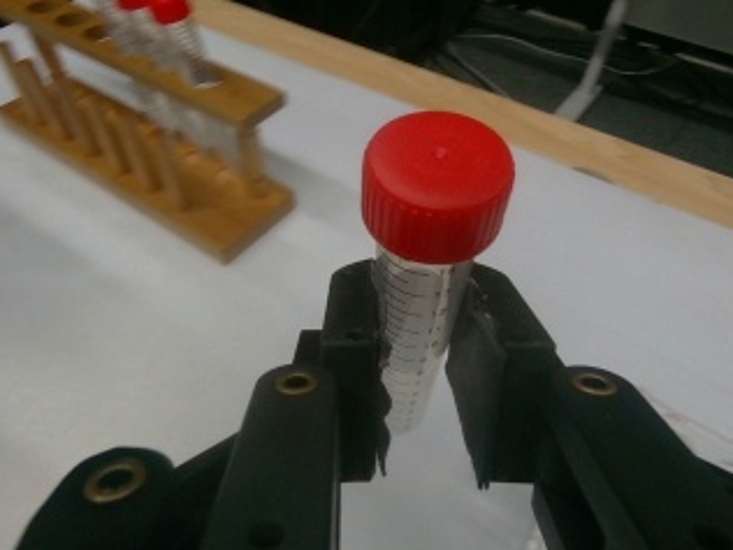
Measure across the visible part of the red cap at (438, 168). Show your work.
Actual span: about 1.9 cm
Edge pixels: (438, 112), (438, 263)
Span in pixels = 263 - 112 = 151 px
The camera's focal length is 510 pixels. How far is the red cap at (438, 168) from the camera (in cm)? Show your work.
Distance from the camera = focal length * actual span / span in pixels = 510 * 1.9 / 151 = 6.4 cm
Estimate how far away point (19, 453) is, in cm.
23.0
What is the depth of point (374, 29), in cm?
151.3
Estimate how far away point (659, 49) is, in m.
1.787
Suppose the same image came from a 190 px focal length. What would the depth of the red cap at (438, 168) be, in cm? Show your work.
Distance from the camera = focal length * actual span / span in pixels = 190 * 1.9 / 151 = 2.4 cm
